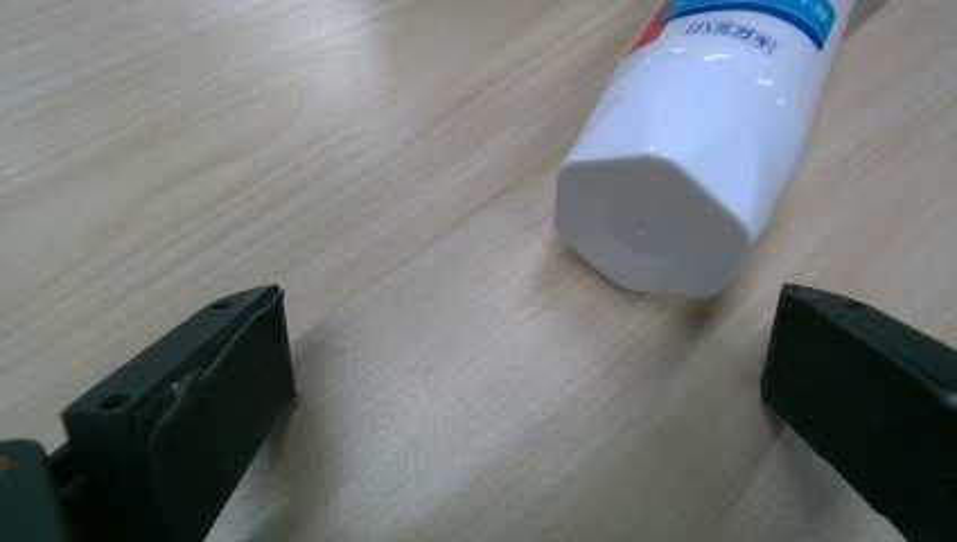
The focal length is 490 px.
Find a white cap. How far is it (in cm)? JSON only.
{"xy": [660, 222], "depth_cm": 8.4}
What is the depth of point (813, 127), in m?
0.131
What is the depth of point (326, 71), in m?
0.138
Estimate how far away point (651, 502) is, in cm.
9.1
